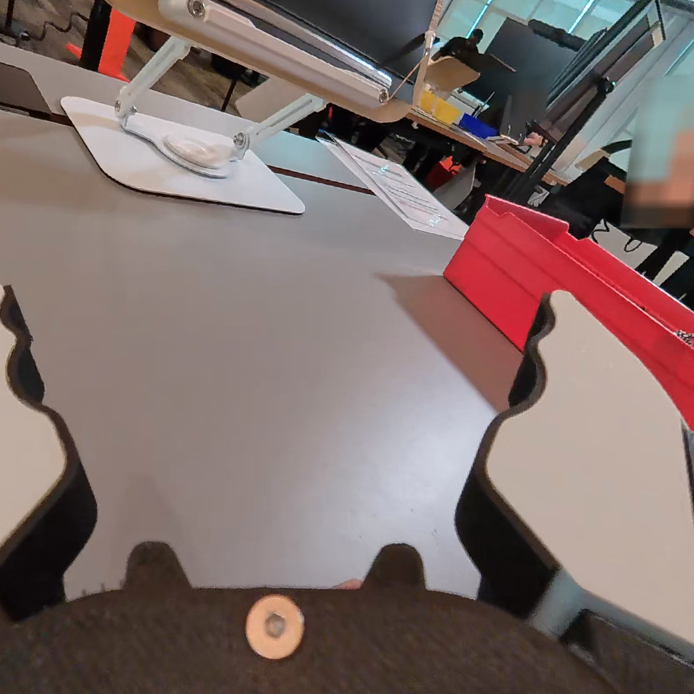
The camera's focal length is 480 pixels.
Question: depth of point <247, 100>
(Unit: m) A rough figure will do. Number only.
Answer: 2.66

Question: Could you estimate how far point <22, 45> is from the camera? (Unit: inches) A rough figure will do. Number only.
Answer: 91

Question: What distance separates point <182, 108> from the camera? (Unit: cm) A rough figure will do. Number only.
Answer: 56

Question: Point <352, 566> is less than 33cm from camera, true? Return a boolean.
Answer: True

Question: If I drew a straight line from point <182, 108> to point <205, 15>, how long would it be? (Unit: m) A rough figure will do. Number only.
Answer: 0.33

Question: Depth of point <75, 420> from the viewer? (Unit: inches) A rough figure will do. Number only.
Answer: 7

